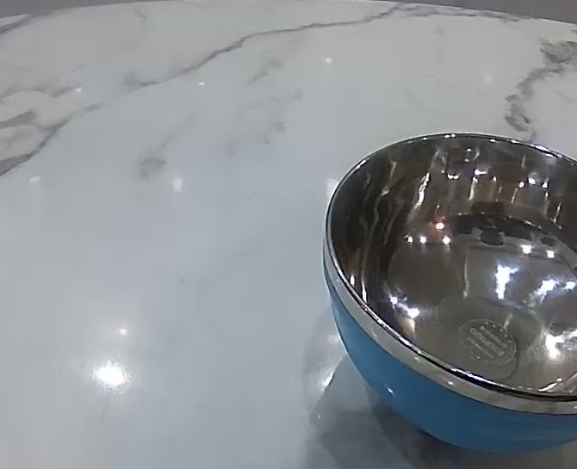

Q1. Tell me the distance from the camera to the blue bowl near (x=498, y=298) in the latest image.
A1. Its depth is about 24.2 cm.

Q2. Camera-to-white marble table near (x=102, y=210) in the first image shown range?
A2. The white marble table near (x=102, y=210) in the first image shown sits about 32.9 cm away.

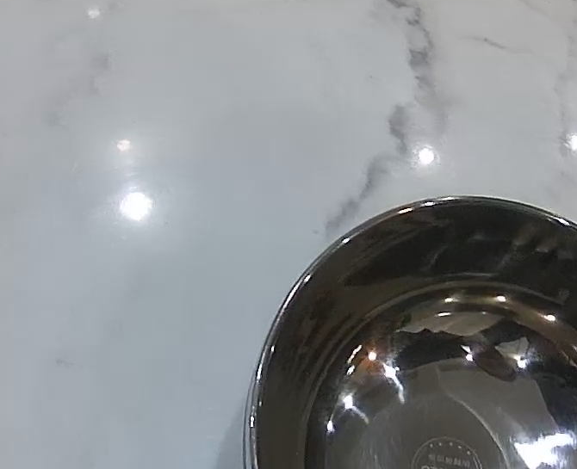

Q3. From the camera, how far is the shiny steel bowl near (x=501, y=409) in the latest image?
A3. Roughly 17.5 cm.

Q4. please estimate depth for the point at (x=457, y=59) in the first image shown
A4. The camera is 47.6 cm from the point at (x=457, y=59) in the first image shown.

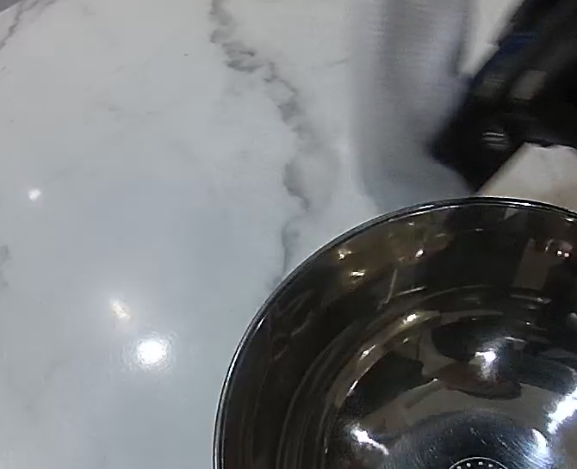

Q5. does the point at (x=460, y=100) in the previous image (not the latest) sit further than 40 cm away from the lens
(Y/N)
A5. N.

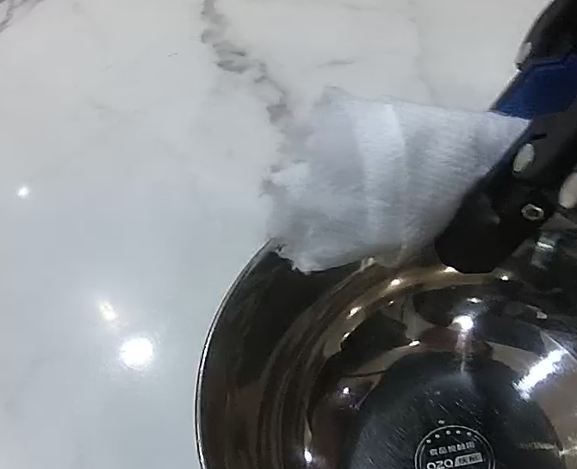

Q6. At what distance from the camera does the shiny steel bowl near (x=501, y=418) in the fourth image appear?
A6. About 16.7 cm from the camera.

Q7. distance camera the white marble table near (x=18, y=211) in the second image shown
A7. It's about 22.5 cm away.

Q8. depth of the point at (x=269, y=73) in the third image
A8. Approximately 32.8 cm.

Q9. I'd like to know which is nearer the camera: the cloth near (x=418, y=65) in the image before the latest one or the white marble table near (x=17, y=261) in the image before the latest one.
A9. The cloth is closest.

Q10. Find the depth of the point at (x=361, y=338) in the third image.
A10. The depth is 16.0 cm.

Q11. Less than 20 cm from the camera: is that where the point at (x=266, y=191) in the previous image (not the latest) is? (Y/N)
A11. N.

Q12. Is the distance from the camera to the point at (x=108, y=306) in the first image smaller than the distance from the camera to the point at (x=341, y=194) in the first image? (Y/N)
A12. N.

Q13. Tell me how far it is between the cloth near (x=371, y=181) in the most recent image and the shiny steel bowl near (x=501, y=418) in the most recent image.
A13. That's roughly 7.7 cm.

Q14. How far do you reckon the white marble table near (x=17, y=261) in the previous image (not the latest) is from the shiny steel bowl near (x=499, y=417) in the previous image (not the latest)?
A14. Looks like 20.8 cm.

